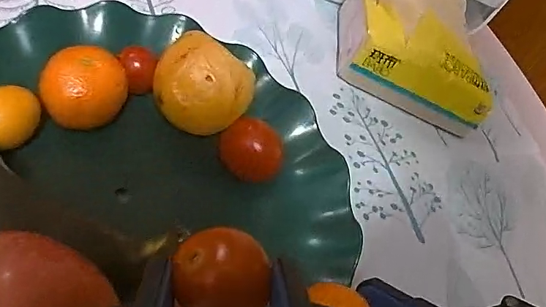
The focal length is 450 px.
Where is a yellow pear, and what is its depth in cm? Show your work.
Pixel: (203, 82)
Opposite edges: (164, 50), (235, 121)
Span in pixels = sqrt((235 - 164)^2 + (121 - 50)^2) = 100 px
Real span: about 5.2 cm
Depth = focal length * real span / span in pixels = 450 * 5.2 / 100 = 23.4 cm
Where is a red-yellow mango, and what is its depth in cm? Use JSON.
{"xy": [19, 306], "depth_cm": 11.3}
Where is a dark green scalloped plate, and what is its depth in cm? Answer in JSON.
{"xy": [290, 203], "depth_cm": 24.7}
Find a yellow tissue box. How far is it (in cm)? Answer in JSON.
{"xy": [419, 71], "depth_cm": 31.9}
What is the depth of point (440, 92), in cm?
32.8
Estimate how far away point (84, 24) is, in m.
0.256
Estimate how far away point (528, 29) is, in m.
1.474
